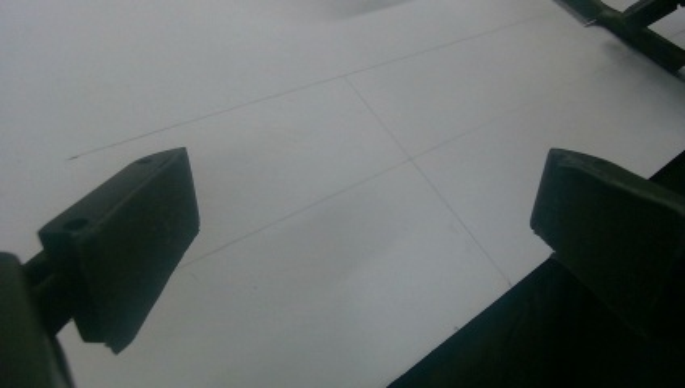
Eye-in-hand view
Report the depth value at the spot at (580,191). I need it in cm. Approx. 8 centimetres.
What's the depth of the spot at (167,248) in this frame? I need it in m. Approx. 0.08 metres.
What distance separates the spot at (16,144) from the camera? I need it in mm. Approx. 203 millimetres.
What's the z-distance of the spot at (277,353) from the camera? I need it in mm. Approx. 175 millimetres.
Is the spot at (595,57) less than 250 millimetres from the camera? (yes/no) No.
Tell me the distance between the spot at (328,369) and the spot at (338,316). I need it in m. Approx. 0.03 metres.
